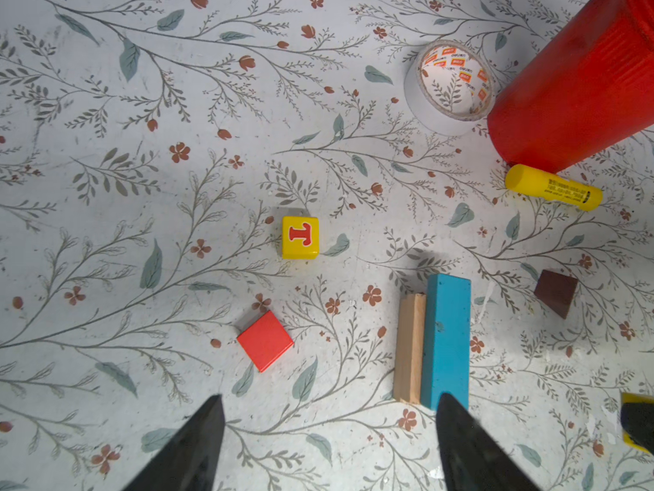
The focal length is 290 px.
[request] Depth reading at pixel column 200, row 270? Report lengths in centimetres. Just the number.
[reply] 22.8
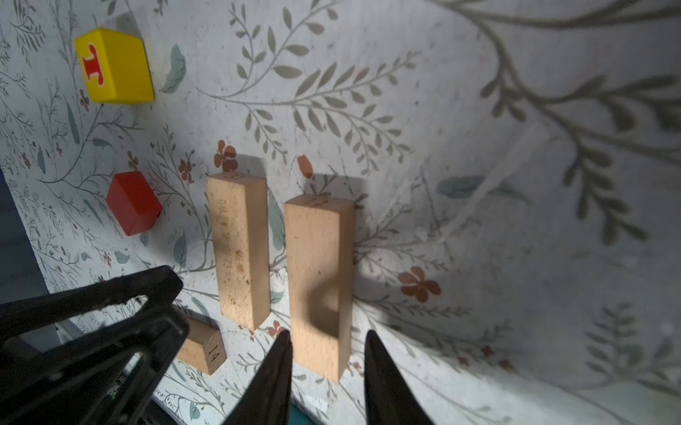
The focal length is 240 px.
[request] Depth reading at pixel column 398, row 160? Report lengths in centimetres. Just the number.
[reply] 8.2
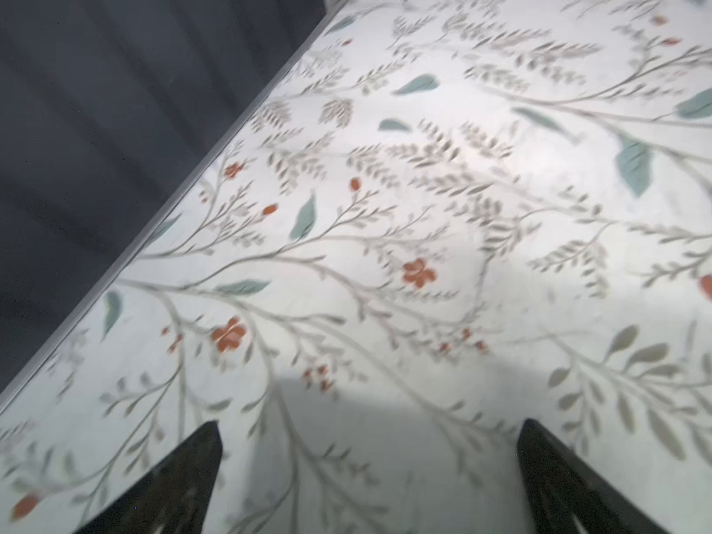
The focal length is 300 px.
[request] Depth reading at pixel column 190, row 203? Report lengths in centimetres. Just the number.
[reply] 19.2
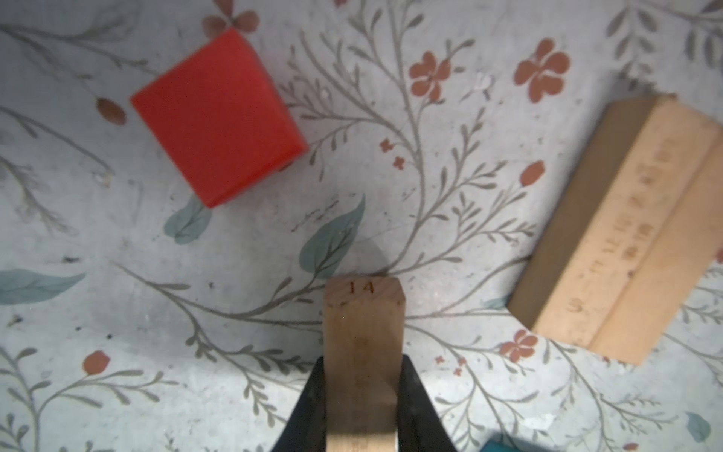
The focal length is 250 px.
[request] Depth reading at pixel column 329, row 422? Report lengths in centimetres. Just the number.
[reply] 8.6
